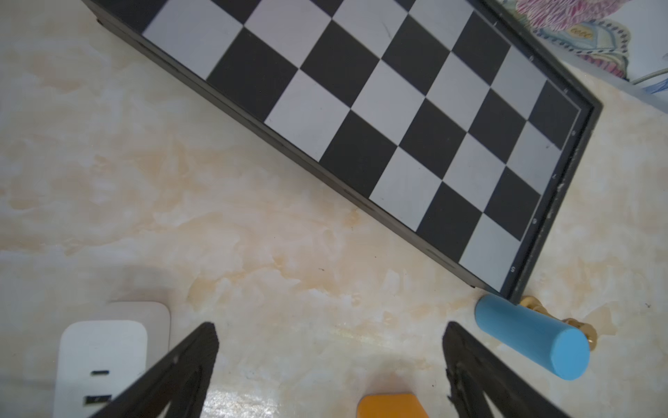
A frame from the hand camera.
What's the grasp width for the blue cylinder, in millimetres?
29
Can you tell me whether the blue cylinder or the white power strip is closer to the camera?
white power strip
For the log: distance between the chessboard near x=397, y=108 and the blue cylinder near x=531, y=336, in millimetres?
160
